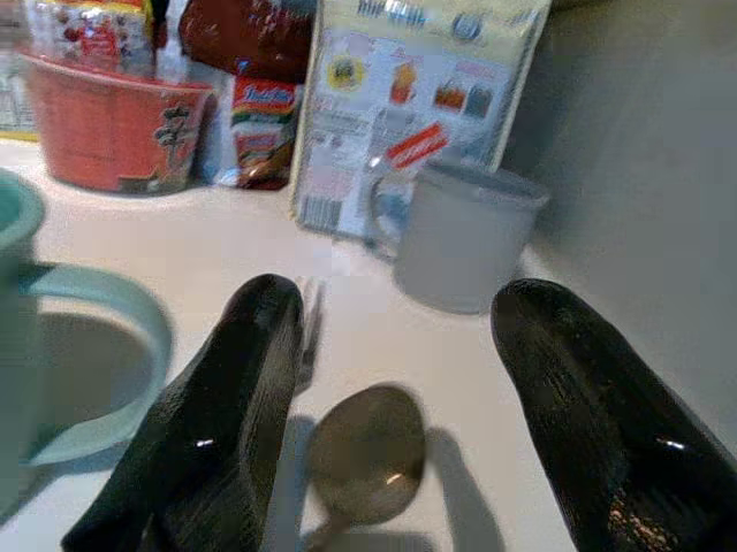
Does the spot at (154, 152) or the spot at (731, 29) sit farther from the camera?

the spot at (154, 152)

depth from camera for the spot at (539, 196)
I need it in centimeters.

roughly 29.2 cm

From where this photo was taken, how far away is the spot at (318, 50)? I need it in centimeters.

roughly 31.9 cm

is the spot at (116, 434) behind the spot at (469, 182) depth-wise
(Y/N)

N

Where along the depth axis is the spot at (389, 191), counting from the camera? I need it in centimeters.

roughly 34.7 cm

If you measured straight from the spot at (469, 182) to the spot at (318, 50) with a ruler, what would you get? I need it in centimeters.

roughly 13.8 cm

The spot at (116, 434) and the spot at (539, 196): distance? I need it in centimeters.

roughly 25.7 cm

